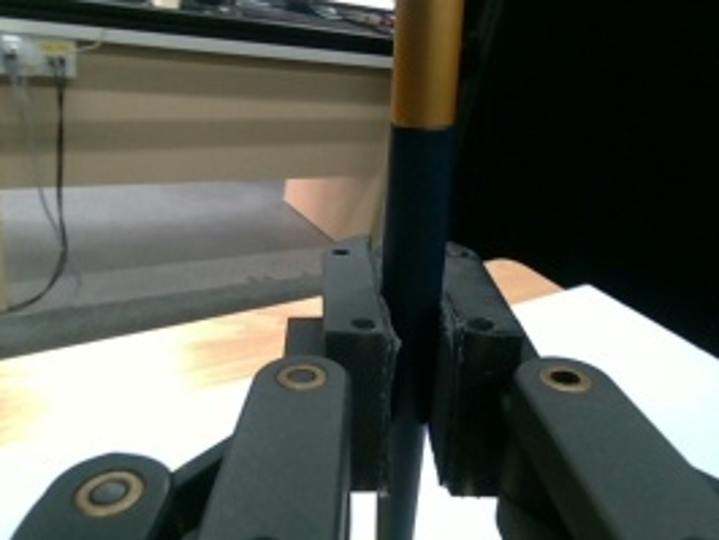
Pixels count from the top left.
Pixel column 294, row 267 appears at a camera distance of 202.1 centimetres.
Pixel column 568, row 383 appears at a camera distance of 7.7 centimetres.
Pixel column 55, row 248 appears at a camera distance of 181.9 centimetres.
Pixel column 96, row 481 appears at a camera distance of 5.9 centimetres.
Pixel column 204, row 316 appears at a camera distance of 167.2 centimetres.
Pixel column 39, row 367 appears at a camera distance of 39.1 centimetres.
